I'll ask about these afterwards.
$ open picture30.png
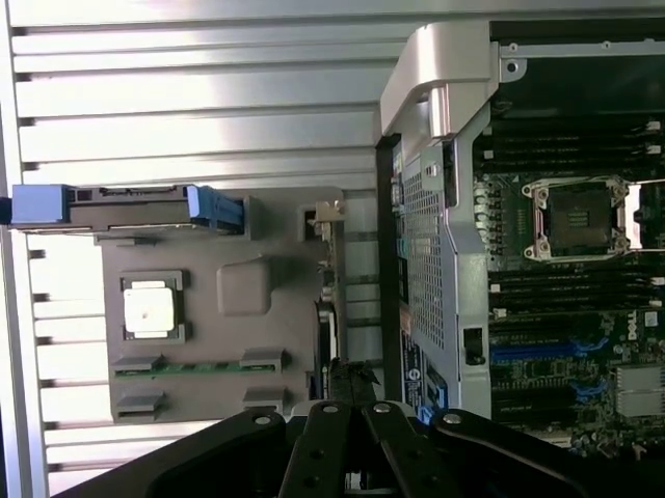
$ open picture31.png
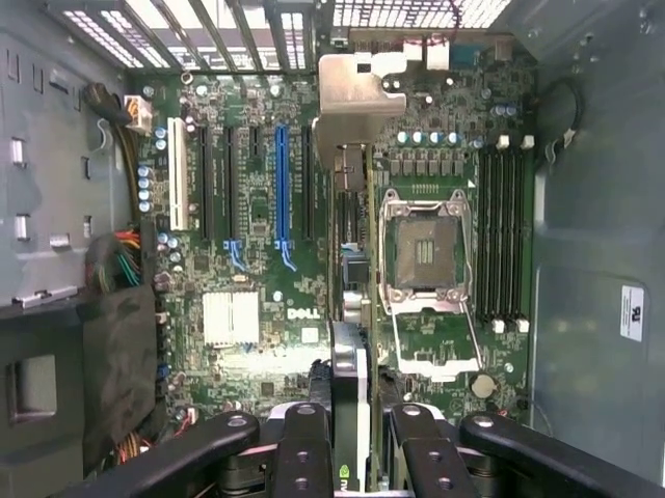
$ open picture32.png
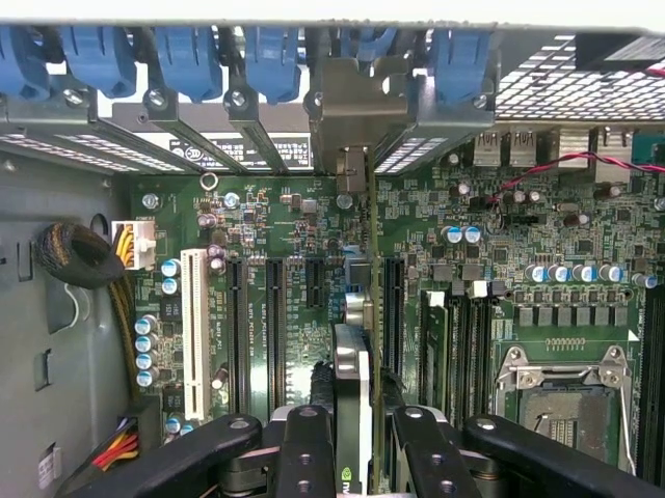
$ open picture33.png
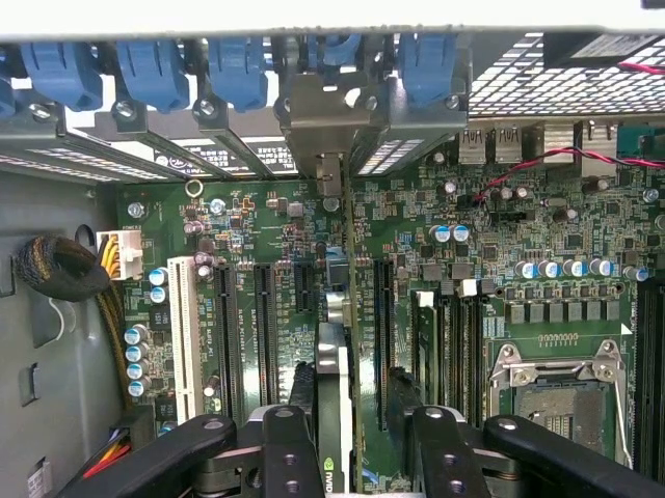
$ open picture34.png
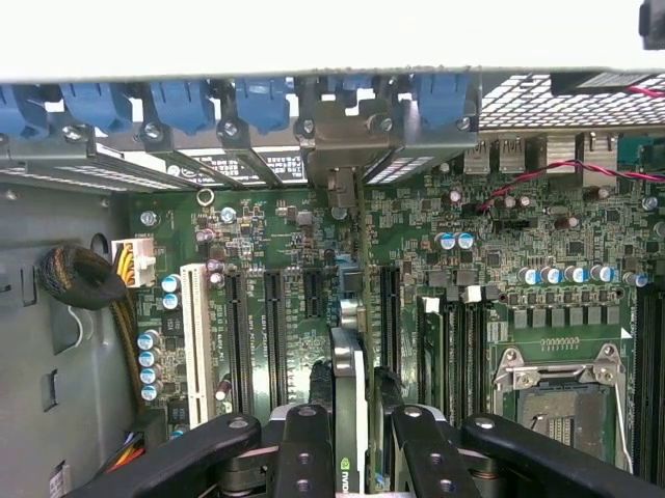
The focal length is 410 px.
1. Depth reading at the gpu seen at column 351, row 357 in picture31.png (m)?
roughly 0.136 metres
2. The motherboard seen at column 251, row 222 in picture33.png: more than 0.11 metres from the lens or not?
yes
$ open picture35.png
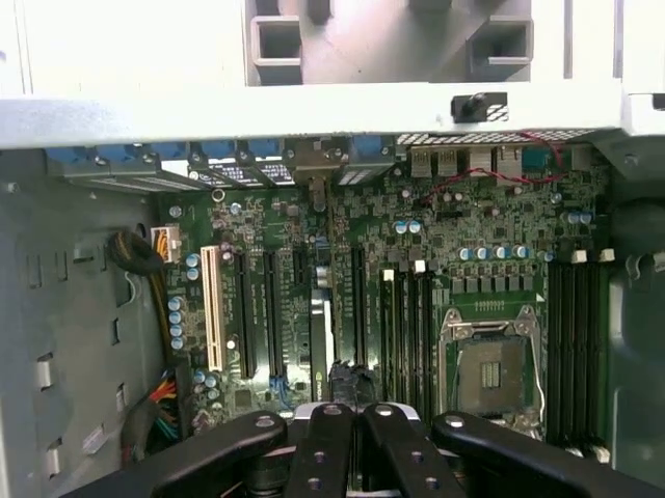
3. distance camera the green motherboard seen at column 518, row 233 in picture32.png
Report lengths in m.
roughly 0.216 metres
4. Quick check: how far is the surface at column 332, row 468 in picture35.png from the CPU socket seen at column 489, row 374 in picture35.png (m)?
roughly 0.254 metres
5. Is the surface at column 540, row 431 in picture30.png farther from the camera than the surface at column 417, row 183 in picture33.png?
yes
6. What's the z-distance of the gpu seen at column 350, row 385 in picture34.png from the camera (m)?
roughly 0.138 metres
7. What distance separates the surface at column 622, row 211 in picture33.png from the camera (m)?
roughly 0.217 metres
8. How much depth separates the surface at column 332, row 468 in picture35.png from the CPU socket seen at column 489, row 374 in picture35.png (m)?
roughly 0.221 metres
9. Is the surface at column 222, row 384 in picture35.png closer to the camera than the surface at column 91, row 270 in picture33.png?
no
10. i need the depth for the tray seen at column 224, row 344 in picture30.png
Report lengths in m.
roughly 0.372 metres
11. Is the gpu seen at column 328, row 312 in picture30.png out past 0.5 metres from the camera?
no
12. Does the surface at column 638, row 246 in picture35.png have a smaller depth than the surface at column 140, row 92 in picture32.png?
no
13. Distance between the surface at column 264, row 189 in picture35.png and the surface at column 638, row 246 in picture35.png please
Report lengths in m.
roughly 0.257 metres
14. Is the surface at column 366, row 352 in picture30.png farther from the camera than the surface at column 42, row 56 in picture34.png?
yes
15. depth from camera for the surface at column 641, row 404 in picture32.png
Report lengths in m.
roughly 0.224 metres
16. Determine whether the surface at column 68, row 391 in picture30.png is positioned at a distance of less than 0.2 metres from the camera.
no
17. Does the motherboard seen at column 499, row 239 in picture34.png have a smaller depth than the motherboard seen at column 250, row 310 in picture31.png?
yes
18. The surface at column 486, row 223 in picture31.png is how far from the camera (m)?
roughly 0.335 metres
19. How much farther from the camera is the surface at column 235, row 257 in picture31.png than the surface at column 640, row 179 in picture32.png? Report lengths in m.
0.103 metres
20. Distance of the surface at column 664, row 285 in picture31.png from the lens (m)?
roughly 0.207 metres
